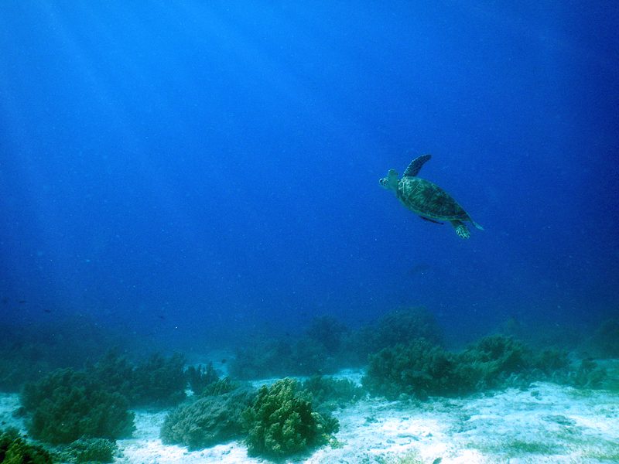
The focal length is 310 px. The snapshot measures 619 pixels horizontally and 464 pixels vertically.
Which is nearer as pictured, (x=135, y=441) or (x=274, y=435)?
(x=274, y=435)

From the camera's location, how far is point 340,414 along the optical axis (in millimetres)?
7039

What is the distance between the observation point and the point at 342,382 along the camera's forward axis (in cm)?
872

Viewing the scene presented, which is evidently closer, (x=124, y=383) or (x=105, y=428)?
(x=105, y=428)

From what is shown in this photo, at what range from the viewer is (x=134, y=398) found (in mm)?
9375

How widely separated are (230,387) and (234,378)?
5.25 metres

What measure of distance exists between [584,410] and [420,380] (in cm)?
306

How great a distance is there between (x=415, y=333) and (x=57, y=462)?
13.1 m

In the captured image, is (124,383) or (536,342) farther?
(536,342)

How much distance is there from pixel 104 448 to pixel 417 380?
6.65 m

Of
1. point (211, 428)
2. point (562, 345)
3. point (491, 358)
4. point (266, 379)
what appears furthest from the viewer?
point (562, 345)

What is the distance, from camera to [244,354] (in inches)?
594

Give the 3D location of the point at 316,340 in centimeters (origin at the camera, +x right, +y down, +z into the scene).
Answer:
(33, 551, 1546)

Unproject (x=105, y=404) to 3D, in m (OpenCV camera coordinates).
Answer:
(-4.78, 4.03, 7.15)

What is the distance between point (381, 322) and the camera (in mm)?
15508

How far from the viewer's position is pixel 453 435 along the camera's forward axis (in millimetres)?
4969

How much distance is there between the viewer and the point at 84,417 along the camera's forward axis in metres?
6.60

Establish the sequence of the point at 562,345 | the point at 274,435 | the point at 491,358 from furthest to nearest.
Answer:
the point at 562,345 → the point at 491,358 → the point at 274,435

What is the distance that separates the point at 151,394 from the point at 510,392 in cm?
1024

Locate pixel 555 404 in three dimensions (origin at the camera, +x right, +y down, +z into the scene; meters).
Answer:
(5.18, 3.63, 6.41)

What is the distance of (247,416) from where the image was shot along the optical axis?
5520 mm

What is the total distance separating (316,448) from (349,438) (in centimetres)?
71

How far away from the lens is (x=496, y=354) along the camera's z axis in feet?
30.0
